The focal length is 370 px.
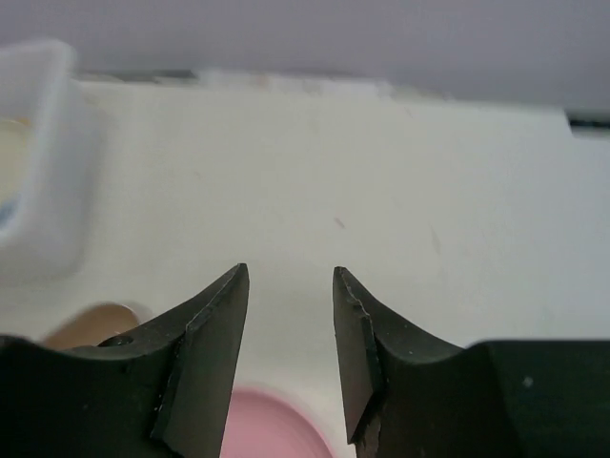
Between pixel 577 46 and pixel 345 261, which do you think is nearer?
pixel 345 261

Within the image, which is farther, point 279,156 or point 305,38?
point 305,38

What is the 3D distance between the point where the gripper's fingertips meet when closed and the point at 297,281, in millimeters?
264

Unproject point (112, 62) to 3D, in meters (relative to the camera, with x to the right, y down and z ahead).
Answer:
(-0.340, -0.304, 0.653)

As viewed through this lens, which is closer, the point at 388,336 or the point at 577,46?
the point at 388,336

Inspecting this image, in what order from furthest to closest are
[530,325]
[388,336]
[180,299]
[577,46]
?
1. [577,46]
2. [180,299]
3. [530,325]
4. [388,336]

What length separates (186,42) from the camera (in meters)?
0.590

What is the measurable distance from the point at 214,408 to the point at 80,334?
1.183 ft

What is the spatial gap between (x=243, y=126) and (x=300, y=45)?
151 millimetres

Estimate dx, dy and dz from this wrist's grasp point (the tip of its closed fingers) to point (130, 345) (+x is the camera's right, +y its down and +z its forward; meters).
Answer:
(-0.027, 0.005, -0.079)

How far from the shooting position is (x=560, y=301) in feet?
1.221

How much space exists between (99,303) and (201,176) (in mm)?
204

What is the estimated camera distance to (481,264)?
39.9cm

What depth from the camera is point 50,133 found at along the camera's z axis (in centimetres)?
39.5

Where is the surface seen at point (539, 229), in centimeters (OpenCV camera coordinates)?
(26.2, -0.6, 41.3)

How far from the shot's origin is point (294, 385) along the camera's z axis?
0.358 metres

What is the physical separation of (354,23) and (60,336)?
521mm

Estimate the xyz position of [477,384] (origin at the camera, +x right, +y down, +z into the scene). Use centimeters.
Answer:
(1.6, 1.4, 3.4)

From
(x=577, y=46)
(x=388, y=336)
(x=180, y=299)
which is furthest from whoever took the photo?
(x=577, y=46)

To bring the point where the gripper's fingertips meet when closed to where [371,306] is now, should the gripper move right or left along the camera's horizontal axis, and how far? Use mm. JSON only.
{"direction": "right", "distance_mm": 24}

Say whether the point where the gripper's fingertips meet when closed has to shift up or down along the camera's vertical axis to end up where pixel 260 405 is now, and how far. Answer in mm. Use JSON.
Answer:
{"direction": "down", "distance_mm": 141}

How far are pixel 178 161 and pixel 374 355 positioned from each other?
50.1 centimetres

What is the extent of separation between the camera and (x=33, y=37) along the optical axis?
0.634 meters

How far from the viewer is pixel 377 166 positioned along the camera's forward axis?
1.572 feet

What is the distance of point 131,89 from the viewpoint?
0.607 m

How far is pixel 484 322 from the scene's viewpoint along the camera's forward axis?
0.369 meters

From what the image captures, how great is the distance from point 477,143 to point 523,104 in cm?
11.3
